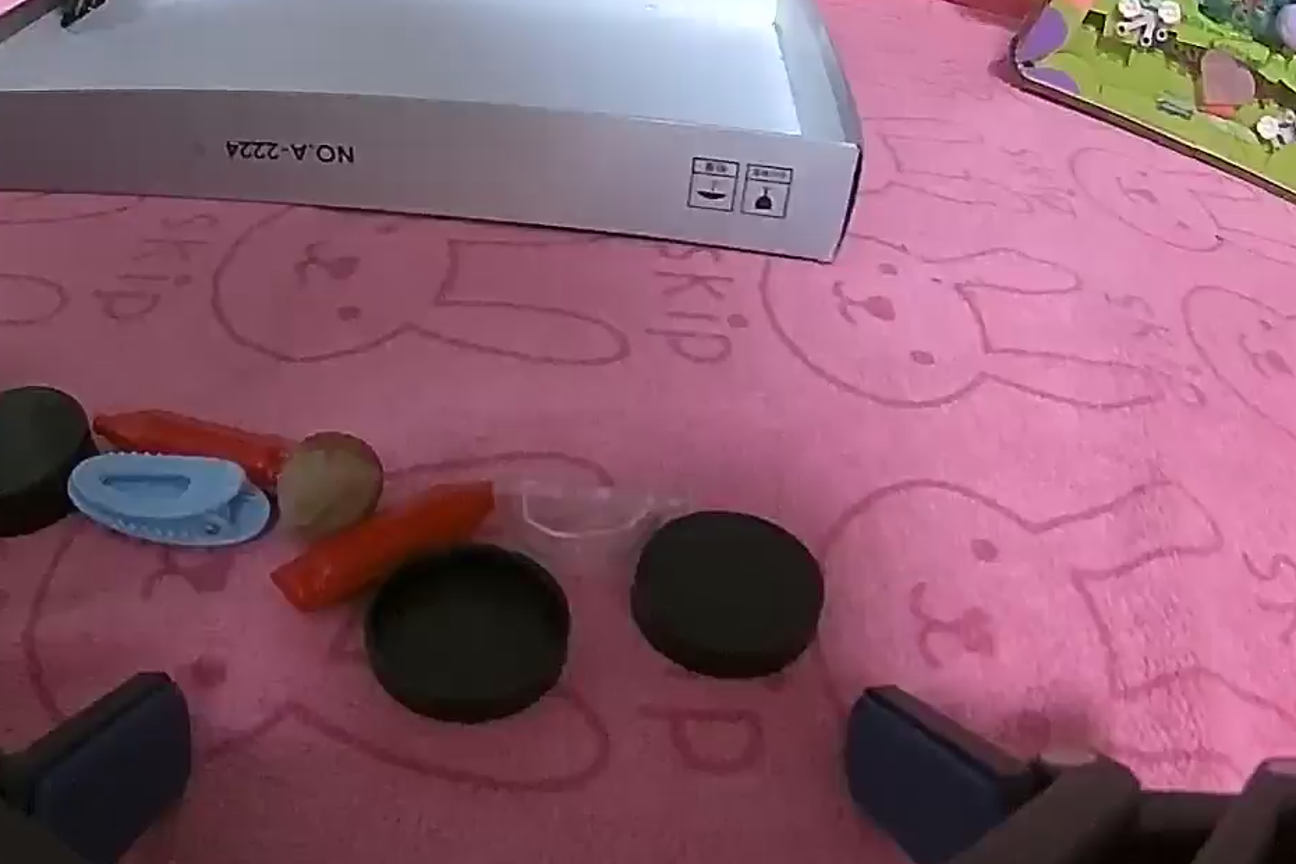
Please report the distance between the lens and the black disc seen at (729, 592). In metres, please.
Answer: 0.176m.
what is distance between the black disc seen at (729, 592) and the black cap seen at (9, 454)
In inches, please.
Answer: 5.5in.
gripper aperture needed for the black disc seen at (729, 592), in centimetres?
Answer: 3.3cm.
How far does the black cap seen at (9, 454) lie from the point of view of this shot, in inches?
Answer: 7.4in.
